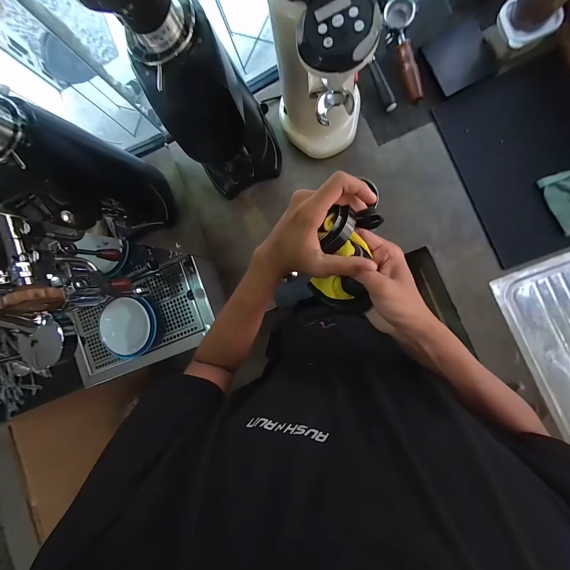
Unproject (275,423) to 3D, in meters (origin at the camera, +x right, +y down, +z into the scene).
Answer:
(-0.009, 0.124, 0.218)

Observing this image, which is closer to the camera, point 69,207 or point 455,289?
point 69,207

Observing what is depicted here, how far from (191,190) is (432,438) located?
781mm

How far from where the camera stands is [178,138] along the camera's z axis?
437 millimetres

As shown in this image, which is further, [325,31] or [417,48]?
[417,48]

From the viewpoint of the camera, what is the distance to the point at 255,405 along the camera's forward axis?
9.69 inches

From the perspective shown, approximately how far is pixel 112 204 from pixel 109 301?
9.58 inches

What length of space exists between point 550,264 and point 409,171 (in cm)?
40.7

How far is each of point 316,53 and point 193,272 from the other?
1.533 ft

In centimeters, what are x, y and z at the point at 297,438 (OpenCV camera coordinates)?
(1.1, 12.7, 20.2)

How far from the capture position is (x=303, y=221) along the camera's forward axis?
257 millimetres

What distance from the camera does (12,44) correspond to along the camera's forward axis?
969 millimetres

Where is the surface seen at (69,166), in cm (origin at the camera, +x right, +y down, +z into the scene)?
(-44.2, -24.2, 49.9)

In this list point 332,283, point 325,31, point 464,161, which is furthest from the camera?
point 464,161

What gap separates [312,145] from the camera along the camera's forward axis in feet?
2.204

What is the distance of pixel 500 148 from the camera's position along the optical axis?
600 millimetres

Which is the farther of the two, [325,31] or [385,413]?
[325,31]

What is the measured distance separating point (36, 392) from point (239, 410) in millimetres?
1153

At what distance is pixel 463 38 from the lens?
61.6 centimetres

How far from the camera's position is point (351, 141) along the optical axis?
2.172ft

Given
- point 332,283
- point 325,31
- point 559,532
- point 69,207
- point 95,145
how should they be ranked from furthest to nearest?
point 95,145 > point 69,207 > point 325,31 > point 332,283 > point 559,532

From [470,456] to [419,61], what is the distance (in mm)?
849

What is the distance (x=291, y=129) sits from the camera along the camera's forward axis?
66.2 centimetres
